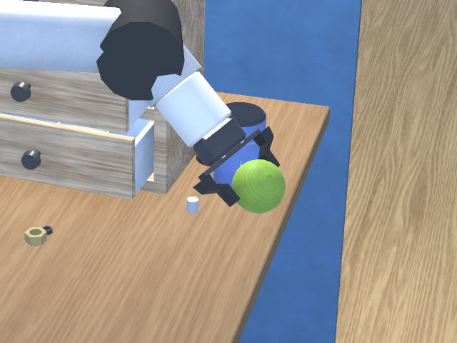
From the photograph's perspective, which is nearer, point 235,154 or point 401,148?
point 235,154

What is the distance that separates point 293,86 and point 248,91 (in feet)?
0.271

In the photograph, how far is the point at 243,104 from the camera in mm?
2064

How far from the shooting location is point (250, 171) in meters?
1.706

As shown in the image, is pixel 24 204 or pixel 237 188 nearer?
pixel 237 188

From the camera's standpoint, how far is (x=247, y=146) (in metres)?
2.029

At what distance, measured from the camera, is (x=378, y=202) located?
336.8 centimetres

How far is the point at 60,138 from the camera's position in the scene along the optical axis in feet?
6.512

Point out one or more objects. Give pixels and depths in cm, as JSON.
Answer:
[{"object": "nut", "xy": [36, 236], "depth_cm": 191.5}]

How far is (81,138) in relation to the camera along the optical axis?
197.4 cm

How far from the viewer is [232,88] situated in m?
2.572

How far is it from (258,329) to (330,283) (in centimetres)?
18.9

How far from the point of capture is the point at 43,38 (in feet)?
5.381

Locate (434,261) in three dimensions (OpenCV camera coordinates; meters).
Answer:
(0.454, 0.197, 3.148)

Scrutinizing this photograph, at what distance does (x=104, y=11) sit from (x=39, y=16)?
3.30 inches

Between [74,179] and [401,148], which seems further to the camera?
[401,148]

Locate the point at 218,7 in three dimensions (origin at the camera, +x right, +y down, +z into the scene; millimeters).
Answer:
(-18, -287, 2504)

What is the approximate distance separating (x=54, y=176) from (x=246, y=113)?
287mm
